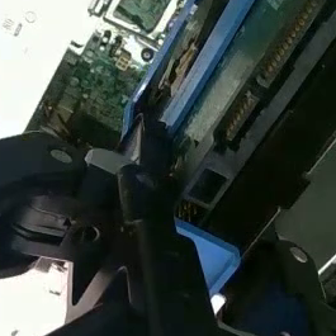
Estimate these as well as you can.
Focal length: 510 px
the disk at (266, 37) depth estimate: 4.5 in
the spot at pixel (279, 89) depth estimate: 4.4 in
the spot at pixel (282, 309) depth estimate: 4.1 in
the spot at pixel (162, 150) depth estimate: 5.5 in
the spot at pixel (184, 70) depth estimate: 6.3 in
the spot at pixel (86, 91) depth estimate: 18.1 in
